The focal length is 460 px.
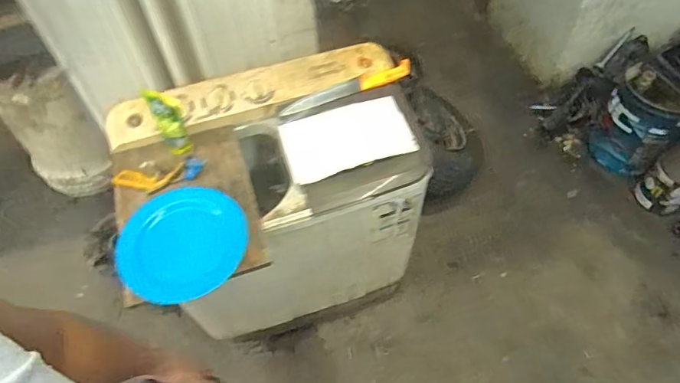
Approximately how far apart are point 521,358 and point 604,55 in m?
1.355

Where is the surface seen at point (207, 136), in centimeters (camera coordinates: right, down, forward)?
(-32.4, -13.4, 113.5)

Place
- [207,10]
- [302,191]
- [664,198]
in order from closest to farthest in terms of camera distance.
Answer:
[302,191] → [207,10] → [664,198]

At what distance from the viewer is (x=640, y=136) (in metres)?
1.680

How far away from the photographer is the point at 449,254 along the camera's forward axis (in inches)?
66.35

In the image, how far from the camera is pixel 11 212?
6.062 feet

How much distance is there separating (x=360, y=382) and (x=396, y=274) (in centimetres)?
36.7

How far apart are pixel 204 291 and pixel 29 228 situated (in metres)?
1.385

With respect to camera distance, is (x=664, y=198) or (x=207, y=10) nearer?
(x=207, y=10)

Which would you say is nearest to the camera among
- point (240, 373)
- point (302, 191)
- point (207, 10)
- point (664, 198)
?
point (302, 191)

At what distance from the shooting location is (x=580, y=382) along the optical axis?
1.462 m

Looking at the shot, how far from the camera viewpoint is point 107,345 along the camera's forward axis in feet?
1.793

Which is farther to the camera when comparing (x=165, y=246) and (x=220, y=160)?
(x=220, y=160)

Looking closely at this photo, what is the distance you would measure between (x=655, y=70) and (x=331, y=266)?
4.366 ft

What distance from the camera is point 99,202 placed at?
1834mm

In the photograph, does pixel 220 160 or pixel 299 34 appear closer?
pixel 220 160

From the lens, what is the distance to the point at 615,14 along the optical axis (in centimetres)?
177.7

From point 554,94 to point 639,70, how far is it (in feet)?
1.675

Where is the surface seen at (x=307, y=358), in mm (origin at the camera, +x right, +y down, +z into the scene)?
(-107, 546, 1517)

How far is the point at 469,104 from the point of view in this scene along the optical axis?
2.137 meters

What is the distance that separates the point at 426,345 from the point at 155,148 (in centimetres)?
104.0

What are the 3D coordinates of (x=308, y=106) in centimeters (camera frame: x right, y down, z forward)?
(-7.2, -19.9, 107.9)

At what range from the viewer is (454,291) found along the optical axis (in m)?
1.615
